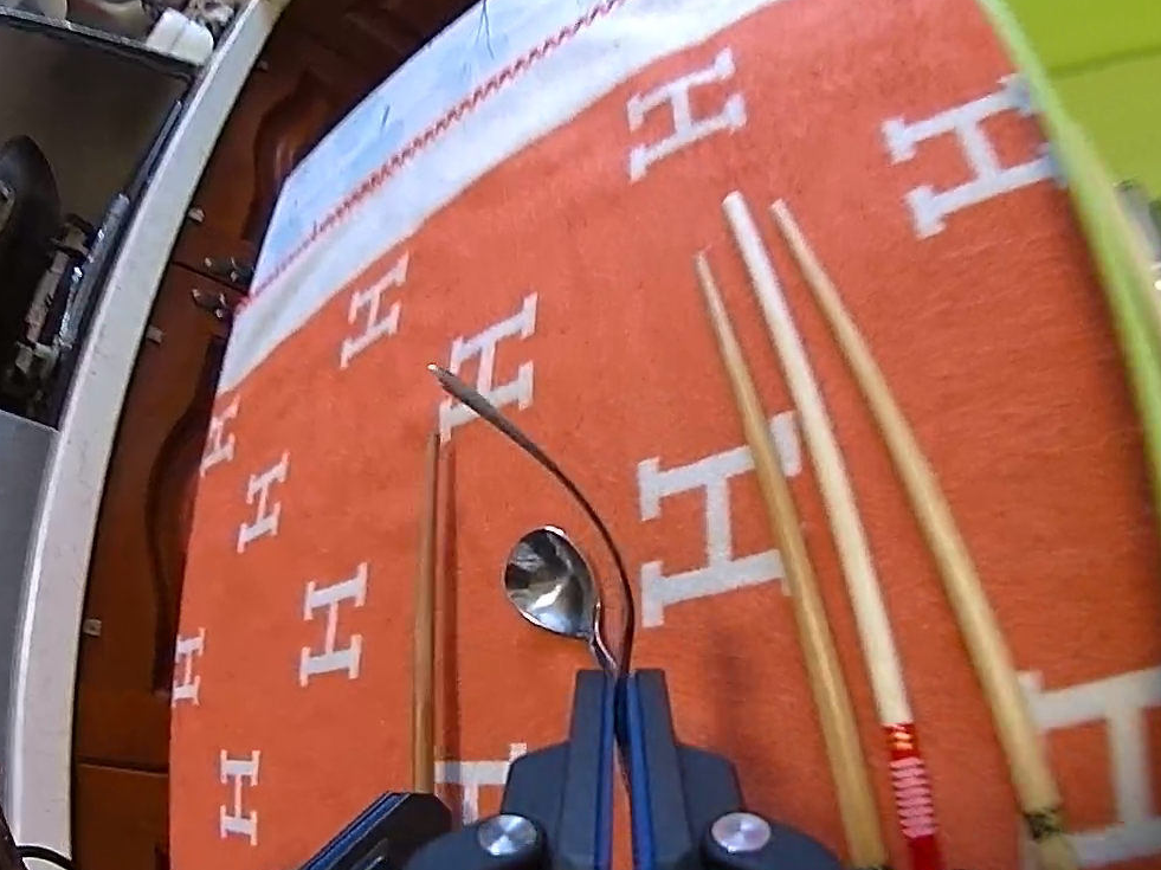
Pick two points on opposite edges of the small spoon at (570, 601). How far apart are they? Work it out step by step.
Real size ≈ 2.0 cm
Endpoints: (543, 629), (594, 578)
Apparent size = √((594 - 543)² + (629 - 578)²) = 72 px
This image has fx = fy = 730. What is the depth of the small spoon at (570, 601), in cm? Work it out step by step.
Depth = focal length · real size / apparent size = 730 · 2.0 / 72 = 20.3 cm
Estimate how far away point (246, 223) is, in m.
0.587
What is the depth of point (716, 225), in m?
0.203
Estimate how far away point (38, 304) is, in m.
0.605
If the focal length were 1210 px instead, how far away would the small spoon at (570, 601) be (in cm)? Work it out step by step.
Depth = focal length · real size / apparent size = 1210 · 2.0 / 72 = 33.6 cm
